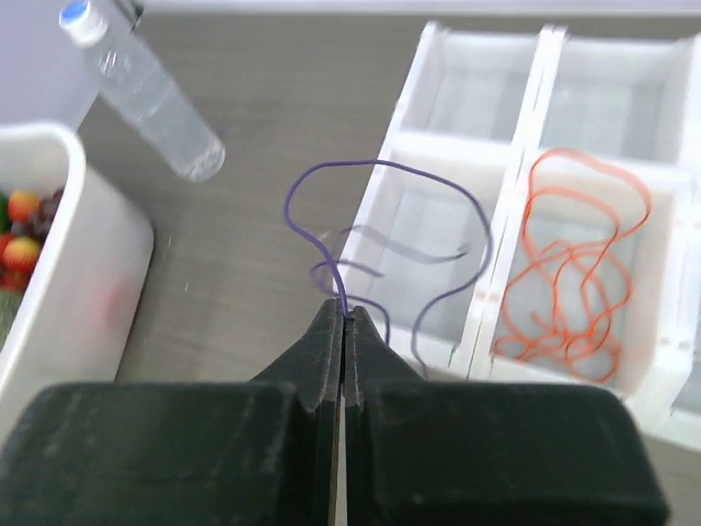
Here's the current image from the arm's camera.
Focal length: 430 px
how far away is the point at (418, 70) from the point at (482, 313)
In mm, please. Close to 244 millimetres.
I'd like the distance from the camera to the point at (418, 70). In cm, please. Roughly 41.0 centimetres.
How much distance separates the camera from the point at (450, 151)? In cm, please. About 36.9 centimetres from the camera.
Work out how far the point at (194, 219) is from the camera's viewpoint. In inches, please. I'd estimate 20.0 inches.
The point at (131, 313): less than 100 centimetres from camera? Yes
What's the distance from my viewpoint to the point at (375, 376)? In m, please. Around 0.085 metres.
